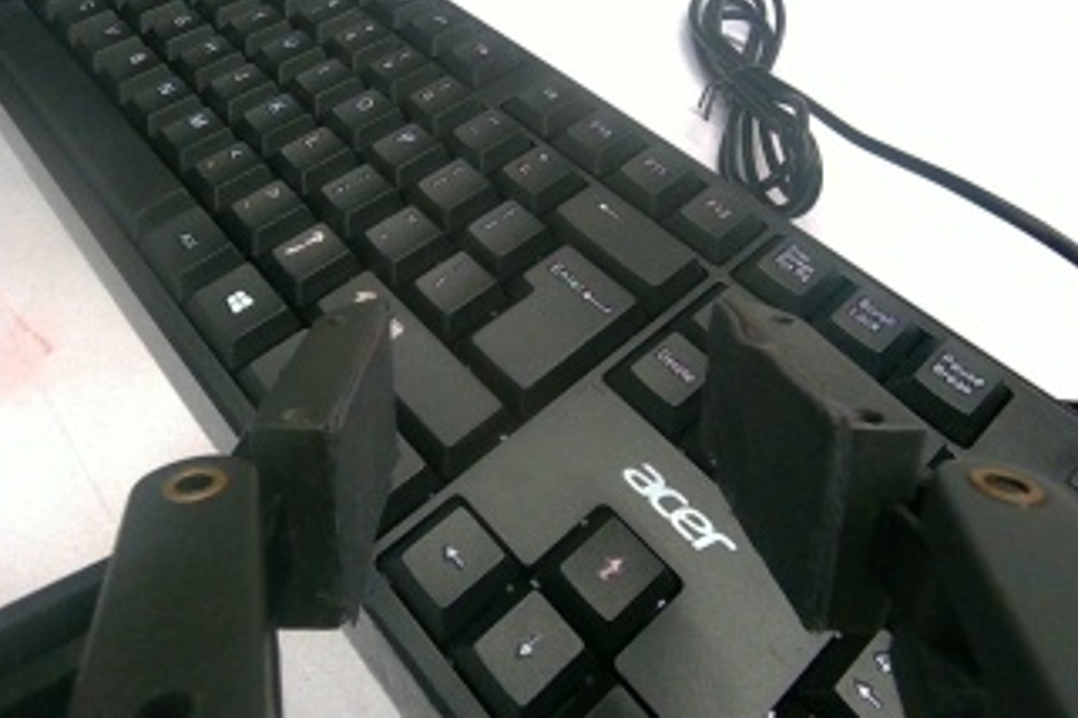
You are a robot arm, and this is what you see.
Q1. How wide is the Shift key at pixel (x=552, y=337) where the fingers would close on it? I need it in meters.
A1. 0.020 meters, roughly.

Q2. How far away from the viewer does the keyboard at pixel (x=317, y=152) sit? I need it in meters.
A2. About 0.184 meters.

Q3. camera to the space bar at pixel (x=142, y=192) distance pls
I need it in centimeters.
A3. Roughly 17.9 centimeters from the viewpoint.

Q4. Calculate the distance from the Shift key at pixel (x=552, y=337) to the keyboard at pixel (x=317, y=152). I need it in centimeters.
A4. approx 8.0 centimeters

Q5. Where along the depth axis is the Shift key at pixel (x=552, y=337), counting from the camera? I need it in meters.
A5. I'd estimate 0.150 meters.

